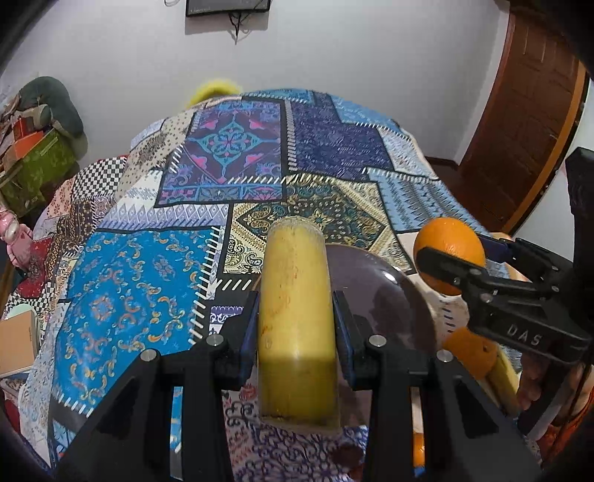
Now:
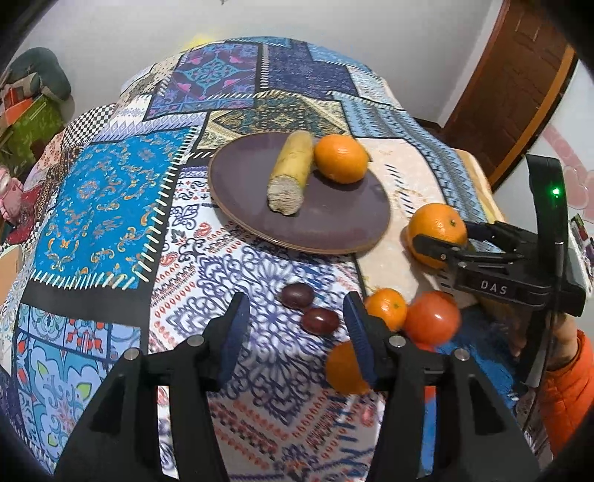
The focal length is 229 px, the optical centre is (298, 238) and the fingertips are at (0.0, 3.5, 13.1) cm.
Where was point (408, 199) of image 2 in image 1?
[450, 315]
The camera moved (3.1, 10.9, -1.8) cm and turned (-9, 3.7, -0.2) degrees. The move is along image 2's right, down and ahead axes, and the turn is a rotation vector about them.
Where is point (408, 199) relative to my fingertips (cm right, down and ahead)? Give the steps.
In image 1: (450, 315)
Lens distortion: too large to triangulate
Depth by eye ≈ 26.5 cm
Right of the camera ≈ 14.2 cm
Down from the camera ≈ -5.0 cm
Offset = (right, down, depth) - fingertips = (14.2, -5.0, 26.5) - (0.0, 3.5, 13.1) = (14.2, -8.5, 13.4) cm
Between the fingers? no
